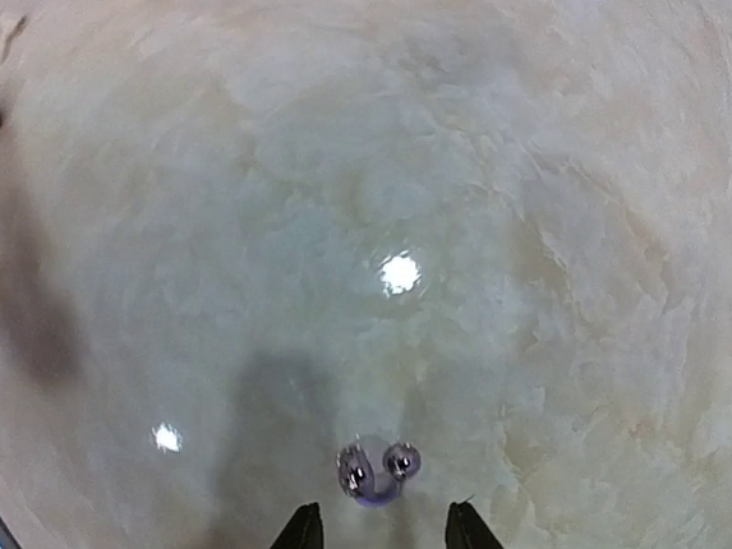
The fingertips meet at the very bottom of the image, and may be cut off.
The camera sees the lavender earbud at (374, 470) at a depth of fifteen centimetres.
